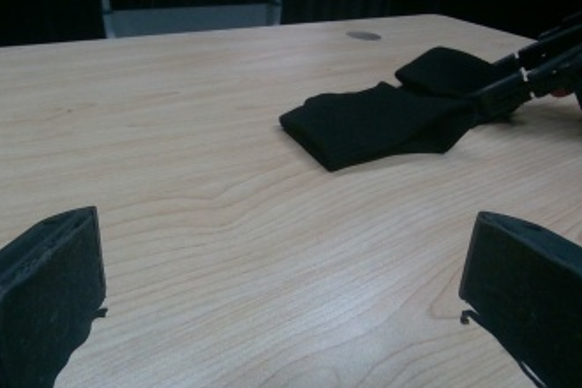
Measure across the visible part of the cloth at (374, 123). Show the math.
Physical size ~ 12.3 cm
Edge pixels: (294, 137), (473, 107)
Size in the image = sqrt((473 - 294)**2 + (137 - 107)**2) = 181 px
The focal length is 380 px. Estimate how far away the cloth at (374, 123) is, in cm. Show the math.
Depth = focal length * physical size / size in the image = 380 * 12.3 / 181 = 25.8 cm
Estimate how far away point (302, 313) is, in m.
0.163
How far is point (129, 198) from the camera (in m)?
0.221
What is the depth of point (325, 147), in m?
0.253
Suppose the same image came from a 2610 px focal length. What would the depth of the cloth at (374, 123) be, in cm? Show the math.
Depth = focal length * physical size / size in the image = 2610 * 12.3 / 181 = 177.4 cm
